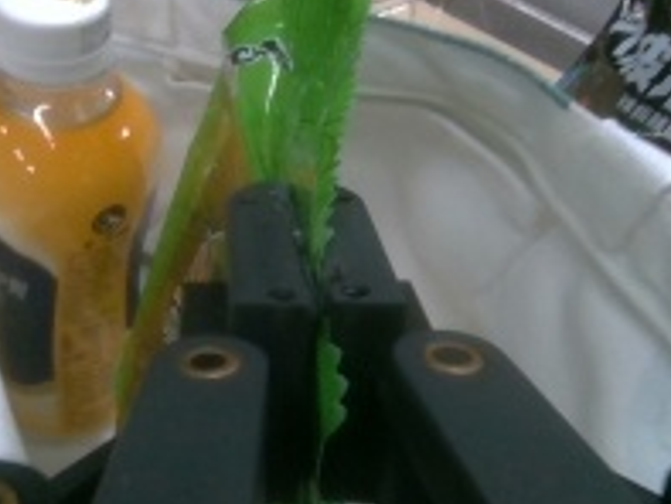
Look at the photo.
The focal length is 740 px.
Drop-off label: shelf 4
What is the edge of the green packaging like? Jagged, with a zigzag cut
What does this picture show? A black gripper pinches a green packet next to a bottle of orange drink, with a pale, creased surface behind them.
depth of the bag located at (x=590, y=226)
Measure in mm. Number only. 203
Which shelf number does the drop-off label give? The drop-off label gives shelf 4.
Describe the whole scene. A black two-fingered gripper is holding a shiny green packet by its edge. To the left stands a clear bottle of orange liquid with a white cap, and a pale, creased fabric-like surface fills much of the background. Part of a dark package with white lettering shows at the top right.
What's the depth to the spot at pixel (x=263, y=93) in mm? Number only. 127
